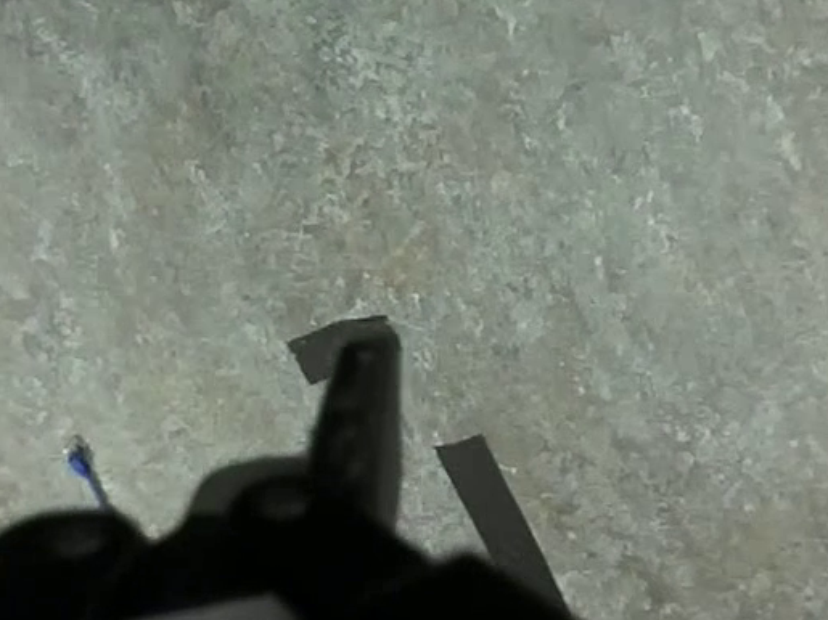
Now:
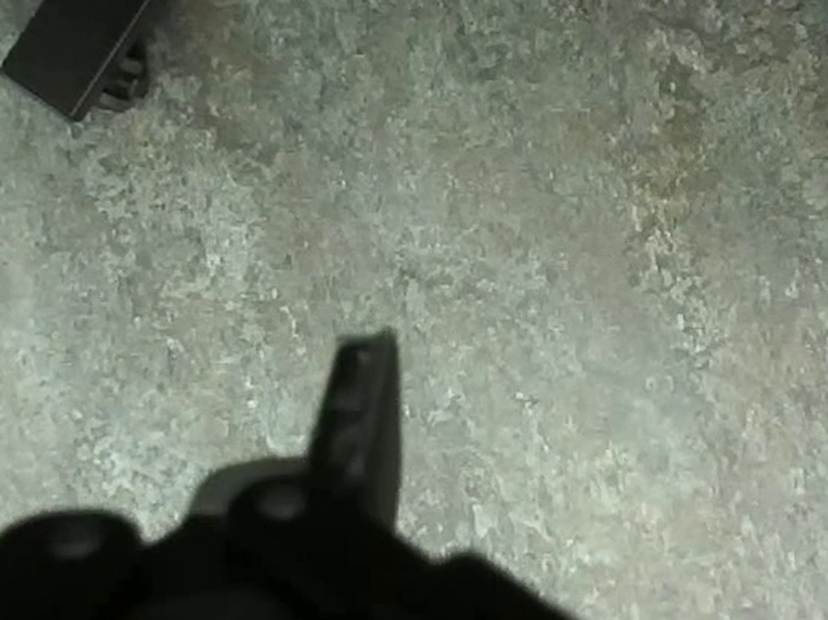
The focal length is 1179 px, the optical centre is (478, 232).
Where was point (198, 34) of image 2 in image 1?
out of view
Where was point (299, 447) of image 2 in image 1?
[527, 12]
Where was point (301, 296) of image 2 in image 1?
out of view
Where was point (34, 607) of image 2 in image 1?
on the gripper
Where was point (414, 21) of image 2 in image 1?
out of view
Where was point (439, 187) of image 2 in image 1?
out of view
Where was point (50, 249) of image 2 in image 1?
out of view
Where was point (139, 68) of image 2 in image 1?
out of view
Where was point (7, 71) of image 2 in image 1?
out of view
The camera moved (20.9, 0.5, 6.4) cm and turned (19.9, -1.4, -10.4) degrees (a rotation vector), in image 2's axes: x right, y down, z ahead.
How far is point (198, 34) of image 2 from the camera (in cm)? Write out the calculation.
Same point in image 1: out of view, so can't triangulate
Depth: about 95.1 cm
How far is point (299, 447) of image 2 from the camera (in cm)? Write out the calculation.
Same point in image 1: (527, 12)
Lens distortion: small
Corrected for the turn = (527, 12) rotated by (-19.9, 1.4, 10.4) degrees = (557, 439)
Parallax in x = 557 - 299 = 258 px
Pixels from centre = 557 - 478 = 79 px
Depth = (focal length * move right - pixels from centre * move ahead) / parallax = (1179 * 20.9 - 79 * 6.4) / 258 = (24641.1 - 505.6) / 258 = 24135.5 / 258 = 93.5 cm
